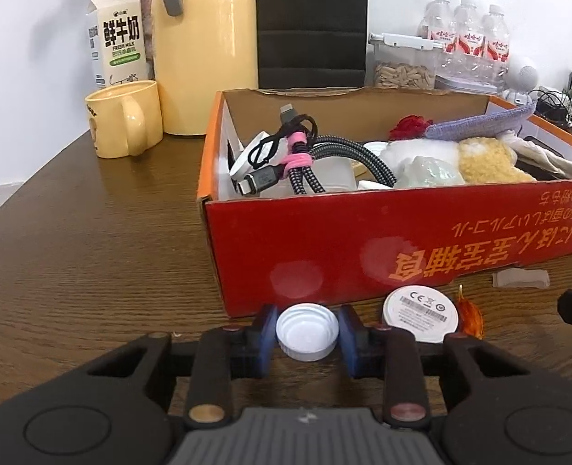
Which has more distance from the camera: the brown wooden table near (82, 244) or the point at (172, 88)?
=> The farther one is the point at (172, 88).
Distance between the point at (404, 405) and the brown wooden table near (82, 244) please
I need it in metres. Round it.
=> 0.26 metres or so.
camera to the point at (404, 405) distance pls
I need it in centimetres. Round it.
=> Its depth is about 6 centimetres.
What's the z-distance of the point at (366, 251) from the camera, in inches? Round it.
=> Maybe 6 inches.
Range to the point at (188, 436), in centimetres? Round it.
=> 5 centimetres from the camera.
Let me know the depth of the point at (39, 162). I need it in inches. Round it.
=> Its depth is about 27 inches.
